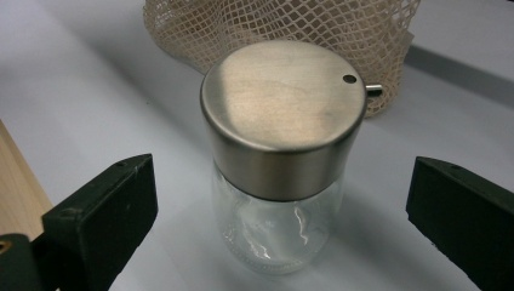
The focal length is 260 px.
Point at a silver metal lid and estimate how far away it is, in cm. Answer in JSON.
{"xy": [283, 97], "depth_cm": 7.6}
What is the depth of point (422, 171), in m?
0.079
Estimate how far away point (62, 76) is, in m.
0.254
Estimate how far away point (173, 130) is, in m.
0.208
